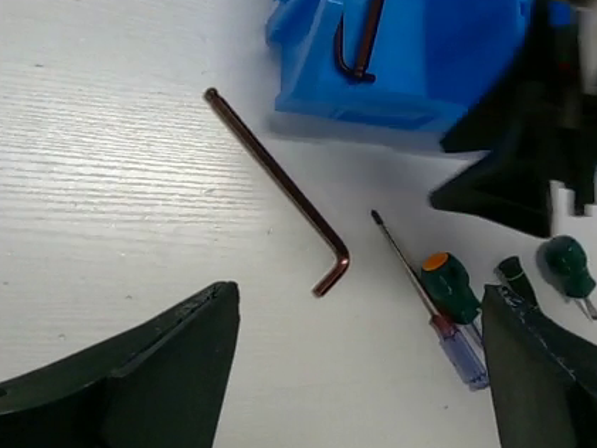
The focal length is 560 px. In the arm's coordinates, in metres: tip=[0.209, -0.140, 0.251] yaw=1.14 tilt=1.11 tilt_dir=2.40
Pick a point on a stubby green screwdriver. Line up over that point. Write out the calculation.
Stubby green screwdriver: at (563, 253)
Spot straight below the gripper: (175, 305)
Offset right in the image ≈ 0.317 m
Offset up in the image ≈ 0.048 m
Image right, in the arm's axes = (cos(yaw), sin(yaw)) = (cos(1.14), sin(1.14)) = (0.418, 0.909)
Image up, in the arm's axes = (-sin(yaw), cos(yaw)) = (-0.909, 0.418)
Move = offset right × image right + offset up × image up = 0.317 × (0.418, 0.909) + 0.048 × (-0.909, 0.418) = (0.089, 0.308) m
Target = tip + move = (0.209, -0.140) + (0.089, 0.308) = (0.298, 0.168) m
Distance to move = √(0.089² + 0.308²) = 0.321 m
Lined up to begin with (within 0.02 m)? 0.321 ≥ 0.02, so no
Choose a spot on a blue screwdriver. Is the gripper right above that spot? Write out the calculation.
Blue screwdriver: at (471, 370)
Spot straight below the gripper: (175, 305)
Offset right in the image ≈ 0.228 m
Offset up in the image ≈ -0.050 m
Image right, in the arm's axes = (cos(yaw), sin(yaw)) = (cos(1.14), sin(1.14)) = (0.418, 0.909)
Image up, in the arm's axes = (-sin(yaw), cos(yaw)) = (-0.909, 0.418)
Move = offset right × image right + offset up × image up = 0.228 × (0.418, 0.909) + (-0.050) × (-0.909, 0.418) = (0.141, 0.186) m
Target = tip + move = (0.209, -0.140) + (0.141, 0.186) = (0.350, 0.046) m
Distance to move = √(0.141² + 0.186²) = 0.233 m
Lined up (within 0.02 m)? 0.233 ≥ 0.02, so no
